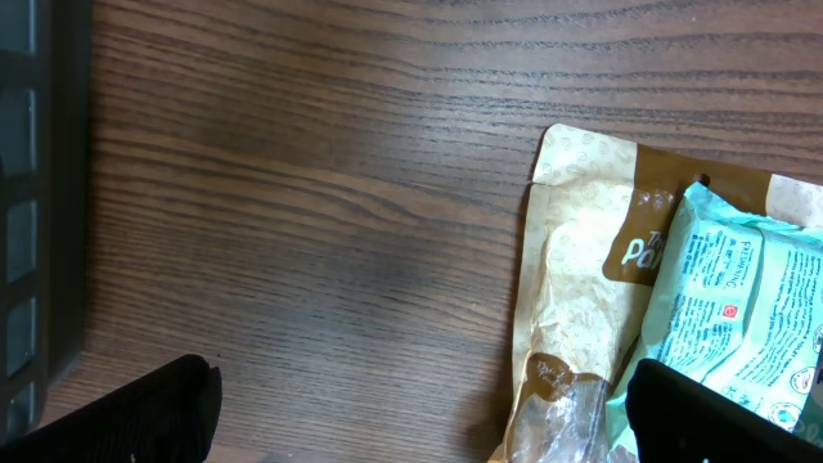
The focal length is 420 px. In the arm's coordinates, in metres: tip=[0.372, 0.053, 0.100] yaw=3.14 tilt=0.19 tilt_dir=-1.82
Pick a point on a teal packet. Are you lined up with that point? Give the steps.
Teal packet: pixel (745, 309)
Going straight down, the gripper lands at: (400, 243)
Error right in the image ~ 0.144 m
Error up in the image ~ -0.018 m
Image right, in the arm's axes = (cos(yaw), sin(yaw)) = (cos(3.14), sin(3.14)) = (-1.000, 0.002)
Image up, in the arm's axes = (-sin(yaw), cos(yaw)) = (-0.002, -1.000)
Move = error right * image right + error up * image up = 0.144 * (-1.000, 0.002) + (-0.018) * (-0.002, -1.000) = (-0.144, 0.018) m
New position = tip + move = (0.372, 0.053) + (-0.144, 0.018) = (0.228, 0.071) m
Distance to move = sqrt((-0.144)**2 + 0.018**2) = 0.145 m
Lined up (within 0.02 m)? 0.145 >= 0.02, so no
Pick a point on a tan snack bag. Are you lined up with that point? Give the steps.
Tan snack bag: pixel (585, 296)
Going straight down, the gripper lands at: (400, 243)
Error right in the image ~ 0.084 m
Error up in the image ~ -0.020 m
Image right, in the arm's axes = (cos(yaw), sin(yaw)) = (cos(3.14), sin(3.14)) = (-1.000, 0.002)
Image up, in the arm's axes = (-sin(yaw), cos(yaw)) = (-0.002, -1.000)
Move = error right * image right + error up * image up = 0.084 * (-1.000, 0.002) + (-0.020) * (-0.002, -1.000) = (-0.084, 0.020) m
New position = tip + move = (0.372, 0.053) + (-0.084, 0.020) = (0.288, 0.073) m
Distance to move = sqrt((-0.084)**2 + 0.020**2) = 0.086 m
Lined up (within 0.02 m)? 0.086 >= 0.02, so no
